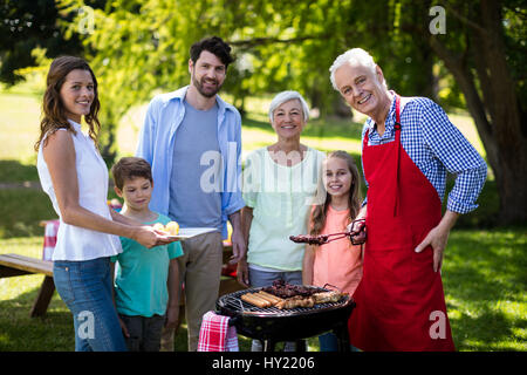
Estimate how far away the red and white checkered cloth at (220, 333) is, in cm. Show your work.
Edge pixels: (198, 341), (238, 341)
Actual span ≈ 19.4 cm
Apparent span = 238 − 198 = 40 px
Focal length ≈ 550 px
Depth = focal length × actual span / apparent span = 550 × 19.4 / 40 = 266.8 cm
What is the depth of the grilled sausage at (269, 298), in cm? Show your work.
Edge pixels: (258, 291), (281, 301)
Actual span ≈ 12.7 cm
Apparent span = √((281 − 258)² + (301 − 291)²) = 25 px
Depth = focal length × actual span / apparent span = 550 × 12.7 / 25 = 279.4 cm
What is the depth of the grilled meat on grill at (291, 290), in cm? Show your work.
Edge pixels: (261, 289), (314, 292)
Actual span ≈ 28.5 cm
Apparent span = √((314 − 261)² + (292 − 289)²) = 53 px
Depth = focal length × actual span / apparent span = 550 × 28.5 / 53 = 295.8 cm
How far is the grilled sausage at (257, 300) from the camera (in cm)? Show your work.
Edge pixels: (242, 294), (269, 306)
Actual span ≈ 14.7 cm
Apparent span = √((269 − 242)² + (306 − 294)²) = 30 px
Depth = focal length × actual span / apparent span = 550 × 14.7 / 30 = 269.5 cm
